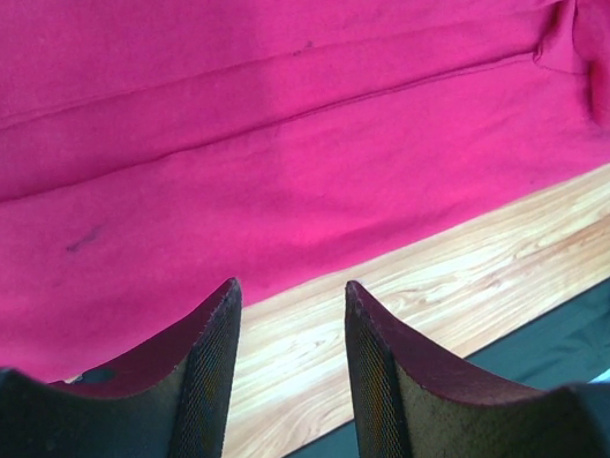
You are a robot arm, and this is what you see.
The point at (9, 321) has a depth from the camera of 20.9 cm.
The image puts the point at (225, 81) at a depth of 22.0 cm.
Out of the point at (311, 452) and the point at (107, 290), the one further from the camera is the point at (311, 452).
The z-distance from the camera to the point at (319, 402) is 31.8 cm.
